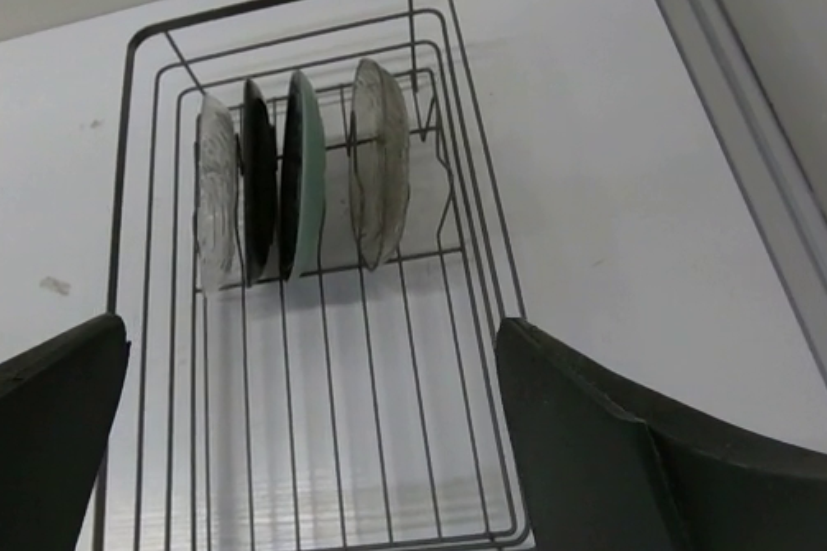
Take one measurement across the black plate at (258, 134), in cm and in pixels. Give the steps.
Actual span: about 13.1 cm
Edge pixels: (258, 89), (258, 277)
Span in pixels = 277 - 89 = 188 px
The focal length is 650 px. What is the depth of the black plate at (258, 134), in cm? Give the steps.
Depth = focal length * actual span / span in pixels = 650 * 13.1 / 188 = 45.3 cm
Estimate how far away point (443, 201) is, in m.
0.513
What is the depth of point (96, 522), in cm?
45.7
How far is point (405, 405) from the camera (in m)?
0.454
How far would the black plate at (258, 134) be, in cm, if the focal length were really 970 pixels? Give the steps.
Depth = focal length * actual span / span in pixels = 970 * 13.1 / 188 = 67.6 cm
